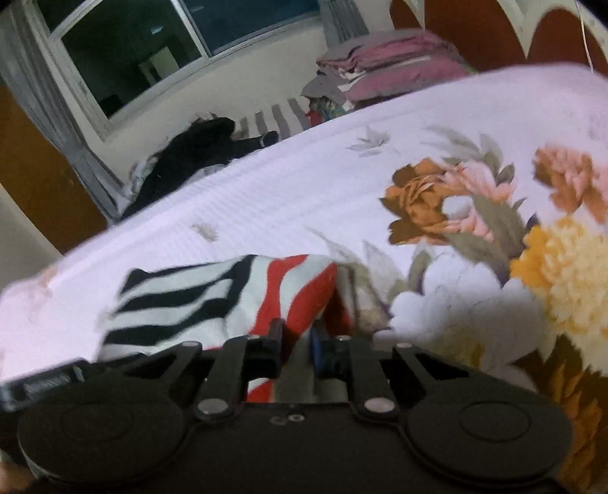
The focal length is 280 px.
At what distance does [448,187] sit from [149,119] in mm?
1779

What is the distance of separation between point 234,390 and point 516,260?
197 millimetres

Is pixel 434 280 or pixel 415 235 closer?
pixel 434 280

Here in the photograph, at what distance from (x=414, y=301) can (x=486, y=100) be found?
320 mm

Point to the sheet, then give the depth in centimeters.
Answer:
(304, 182), 30.7 centimeters

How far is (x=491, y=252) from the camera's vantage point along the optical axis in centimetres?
17.1

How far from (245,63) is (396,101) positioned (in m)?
1.379

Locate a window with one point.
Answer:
[133, 49]

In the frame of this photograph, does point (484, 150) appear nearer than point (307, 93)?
Yes

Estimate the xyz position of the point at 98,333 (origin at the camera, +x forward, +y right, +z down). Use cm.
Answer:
(27.9, -24.8, 9.3)

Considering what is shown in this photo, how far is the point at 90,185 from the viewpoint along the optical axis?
1461 mm

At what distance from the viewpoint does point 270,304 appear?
0.157m

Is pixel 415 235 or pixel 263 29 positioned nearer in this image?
pixel 415 235

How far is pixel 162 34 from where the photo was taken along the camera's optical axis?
1.129 metres

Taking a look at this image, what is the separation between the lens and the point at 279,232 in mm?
272

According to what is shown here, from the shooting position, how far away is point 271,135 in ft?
3.658

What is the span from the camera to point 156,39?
114.4 cm

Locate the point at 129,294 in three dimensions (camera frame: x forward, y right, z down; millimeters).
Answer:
(241, -167, 35)

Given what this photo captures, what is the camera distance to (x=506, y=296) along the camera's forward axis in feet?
0.485
